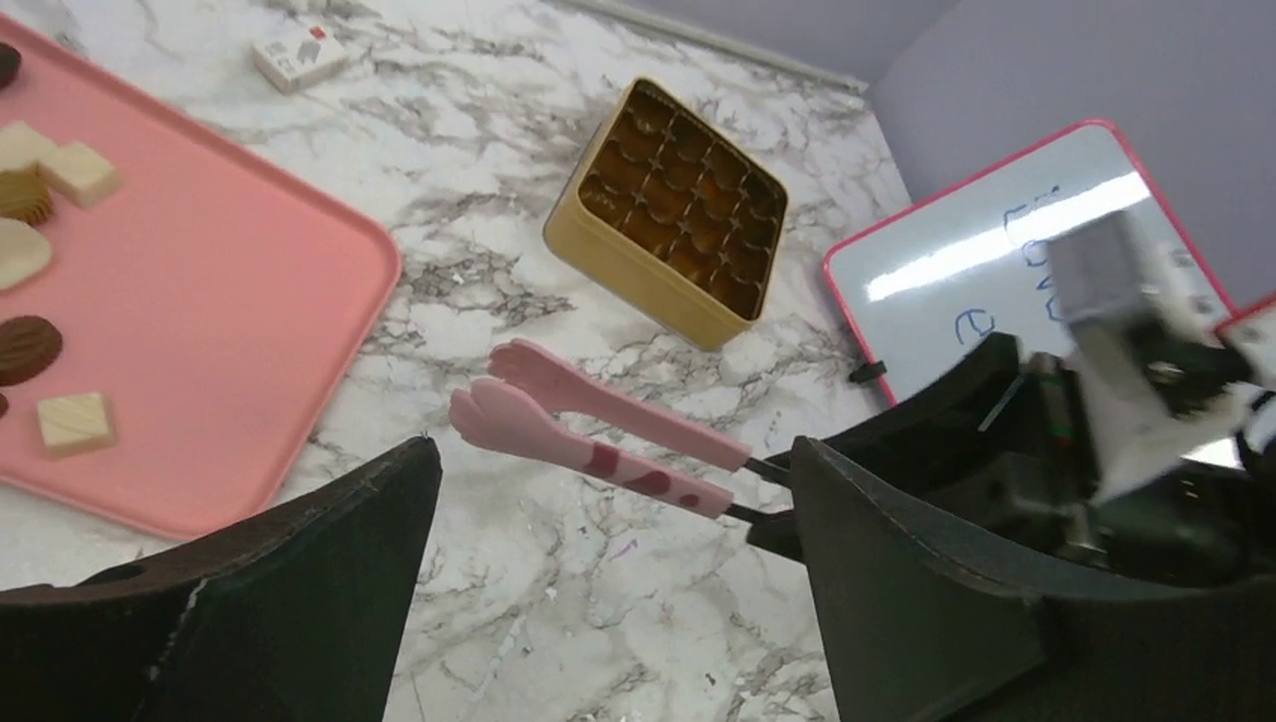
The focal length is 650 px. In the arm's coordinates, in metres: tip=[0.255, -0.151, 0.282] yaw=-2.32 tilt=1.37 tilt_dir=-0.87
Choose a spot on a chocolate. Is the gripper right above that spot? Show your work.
Chocolate: at (29, 334)
Going straight down, the gripper lands at: (372, 595)
Error right in the picture ≈ -0.177 m
Error up in the picture ≈ 0.104 m
Picture right, in the arm's axes = (cos(yaw), sin(yaw)) = (cos(-2.32), sin(-2.32)) = (-0.681, -0.732)
Picture up, in the arm's axes = (-sin(yaw), cos(yaw)) = (0.732, -0.681)
Move = error right × picture right + error up × picture up = -0.177 × (-0.681, -0.732) + 0.104 × (0.732, -0.681) = (0.197, 0.059) m
Target = tip + move = (0.255, -0.151) + (0.197, 0.059) = (0.452, -0.092) m
Distance to move = √(0.197² + 0.059²) = 0.206 m
Lined up (within 0.02 m)? 0.206 ≥ 0.02, so no
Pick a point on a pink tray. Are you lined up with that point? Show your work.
Pink tray: at (214, 286)
Going straight down, the gripper lands at: (372, 595)
Error right in the picture ≈ -0.116 m
Error up in the picture ≈ 0.160 m
Picture right, in the arm's axes = (cos(yaw), sin(yaw)) = (cos(-2.32), sin(-2.32)) = (-0.681, -0.732)
Picture up, in the arm's axes = (-sin(yaw), cos(yaw)) = (0.732, -0.681)
Move = error right × picture right + error up × picture up = -0.116 × (-0.681, -0.732) + 0.160 × (0.732, -0.681) = (0.196, -0.024) m
Target = tip + move = (0.255, -0.151) + (0.196, -0.024) = (0.451, -0.175) m
Distance to move = √(0.196² + (-0.024)²) = 0.197 m
Lined up (within 0.02 m)? 0.197 ≥ 0.02, so no
